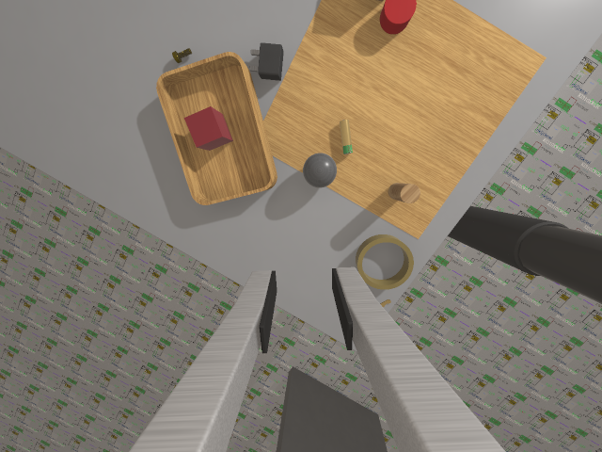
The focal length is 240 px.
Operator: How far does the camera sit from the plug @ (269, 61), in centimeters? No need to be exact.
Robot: Depth: 35 centimeters.
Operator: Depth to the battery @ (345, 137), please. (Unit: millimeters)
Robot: It's 371 millimeters away.
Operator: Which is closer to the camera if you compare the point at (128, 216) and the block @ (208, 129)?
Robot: It's the block @ (208, 129).
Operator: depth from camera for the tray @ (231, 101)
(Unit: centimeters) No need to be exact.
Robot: Close to 38 centimeters.
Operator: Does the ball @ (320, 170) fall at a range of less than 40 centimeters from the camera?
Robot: yes
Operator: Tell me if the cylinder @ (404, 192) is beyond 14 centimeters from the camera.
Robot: yes
